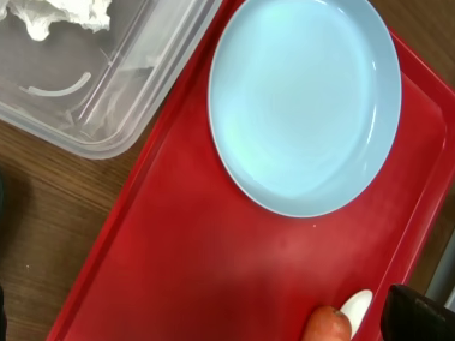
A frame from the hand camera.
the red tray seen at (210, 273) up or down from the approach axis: down
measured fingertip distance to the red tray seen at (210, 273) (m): 0.218
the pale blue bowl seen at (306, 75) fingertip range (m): 0.263
